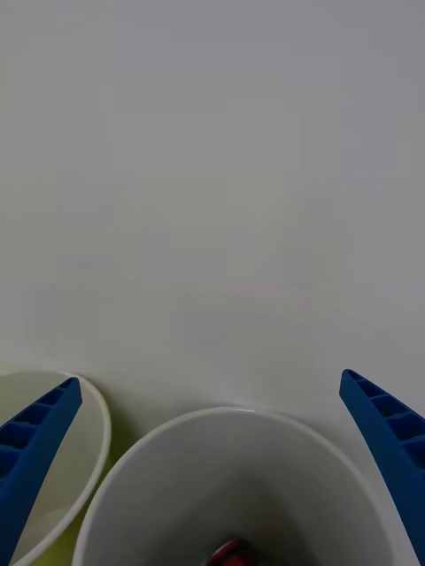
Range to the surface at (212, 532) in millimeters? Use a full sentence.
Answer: In camera coordinates, the surface at (212, 532) has a depth of 369 mm.
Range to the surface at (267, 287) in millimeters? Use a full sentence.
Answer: In camera coordinates, the surface at (267, 287) has a depth of 254 mm.
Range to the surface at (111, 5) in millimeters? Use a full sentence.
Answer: In camera coordinates, the surface at (111, 5) has a depth of 224 mm.
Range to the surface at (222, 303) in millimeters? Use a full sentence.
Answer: In camera coordinates, the surface at (222, 303) has a depth of 271 mm.
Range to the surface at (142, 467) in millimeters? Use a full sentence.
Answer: In camera coordinates, the surface at (142, 467) has a depth of 291 mm.
